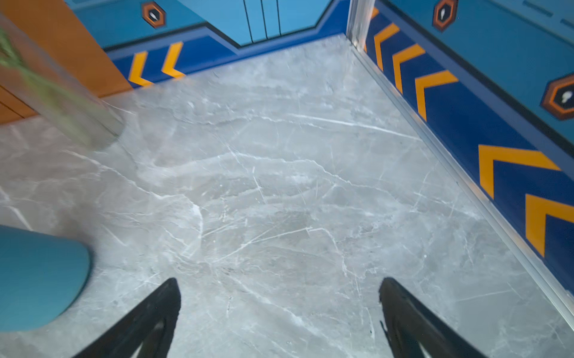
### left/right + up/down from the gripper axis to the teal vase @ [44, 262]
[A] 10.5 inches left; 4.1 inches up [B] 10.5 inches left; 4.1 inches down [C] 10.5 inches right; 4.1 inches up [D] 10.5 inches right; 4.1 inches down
B

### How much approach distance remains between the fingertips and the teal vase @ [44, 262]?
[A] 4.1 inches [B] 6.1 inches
A

